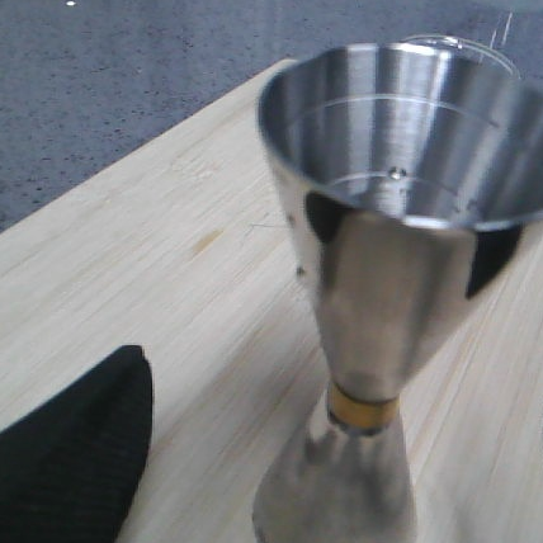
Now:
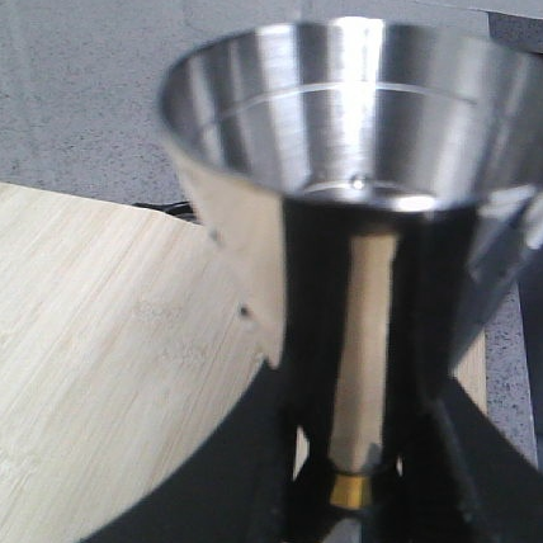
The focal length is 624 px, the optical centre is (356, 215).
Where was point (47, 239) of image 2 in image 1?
hidden
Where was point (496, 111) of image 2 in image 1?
moved
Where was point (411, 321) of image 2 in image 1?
on the gripper
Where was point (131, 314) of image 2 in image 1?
hidden
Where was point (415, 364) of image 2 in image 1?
on the gripper
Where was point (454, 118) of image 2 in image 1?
moved
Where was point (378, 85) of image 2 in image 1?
moved
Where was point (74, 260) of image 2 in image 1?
hidden
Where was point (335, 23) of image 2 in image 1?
moved
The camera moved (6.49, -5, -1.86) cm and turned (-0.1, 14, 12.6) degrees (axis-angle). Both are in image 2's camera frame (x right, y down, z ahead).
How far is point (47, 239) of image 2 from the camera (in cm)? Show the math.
In image 1: hidden, so can't triangulate
Depth: about 31.6 cm
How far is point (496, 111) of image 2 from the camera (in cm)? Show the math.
In image 1: it moved, so can't triangulate
Depth: about 10.5 cm
